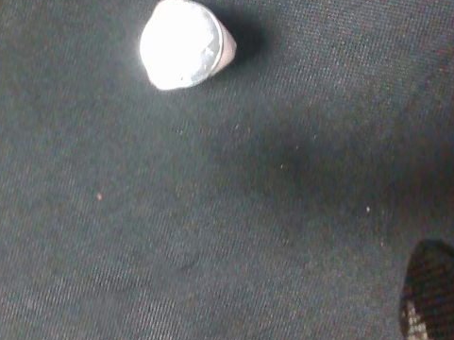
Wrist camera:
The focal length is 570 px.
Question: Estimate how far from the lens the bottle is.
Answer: ~0.229 m.

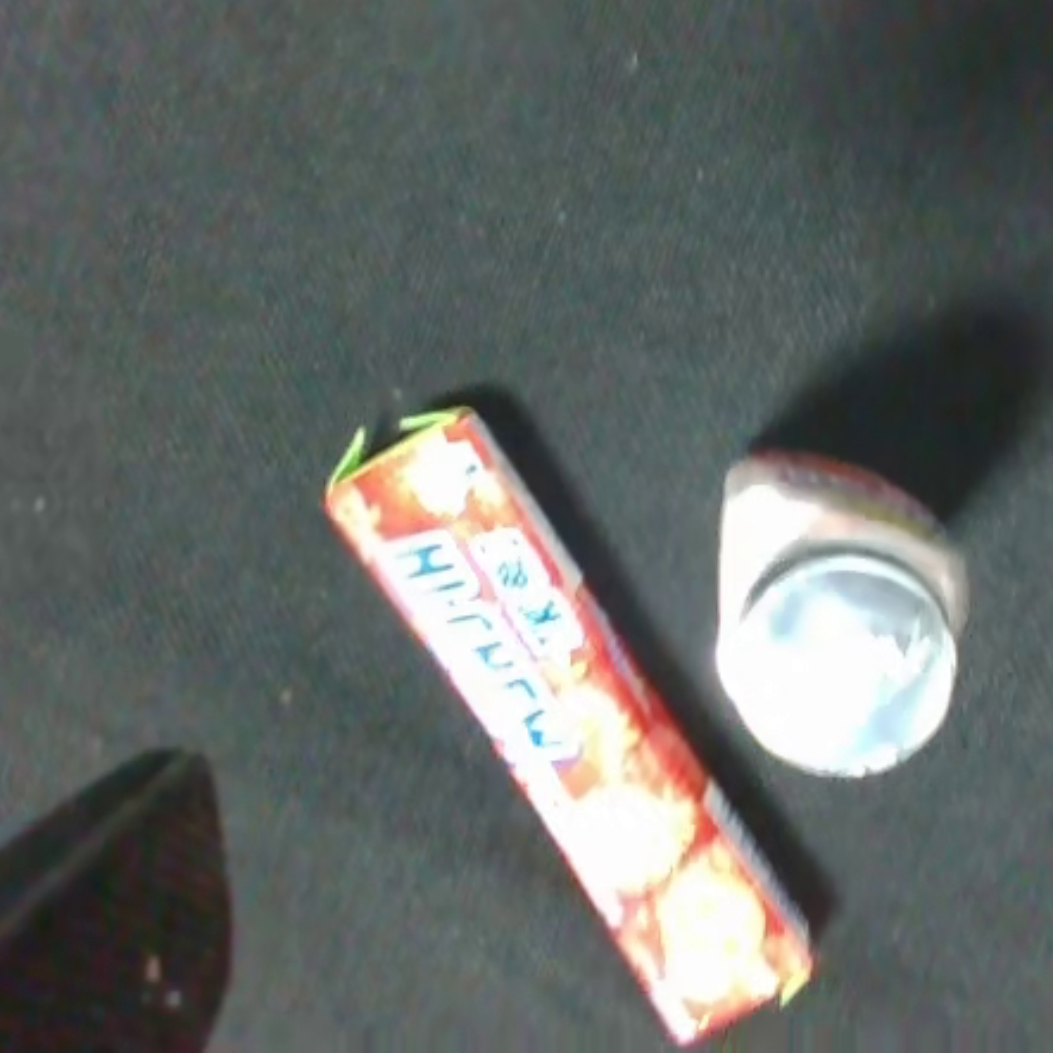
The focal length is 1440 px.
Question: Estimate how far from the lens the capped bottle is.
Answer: ~0.196 m.

